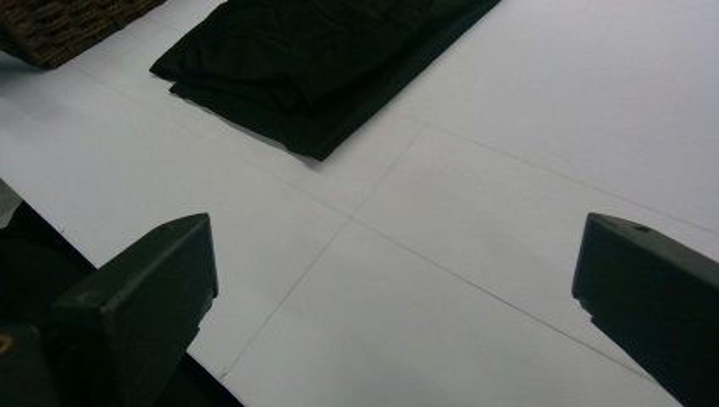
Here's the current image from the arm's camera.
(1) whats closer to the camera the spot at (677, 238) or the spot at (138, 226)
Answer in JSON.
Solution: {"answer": "spot at (677, 238)"}
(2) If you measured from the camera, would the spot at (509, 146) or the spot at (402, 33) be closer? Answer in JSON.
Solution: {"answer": "spot at (509, 146)"}
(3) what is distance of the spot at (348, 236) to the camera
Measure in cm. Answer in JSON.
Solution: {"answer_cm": 21.5}
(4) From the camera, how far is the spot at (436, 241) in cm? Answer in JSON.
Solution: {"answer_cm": 20.8}
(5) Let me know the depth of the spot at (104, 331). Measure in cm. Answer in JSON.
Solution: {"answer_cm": 5.5}
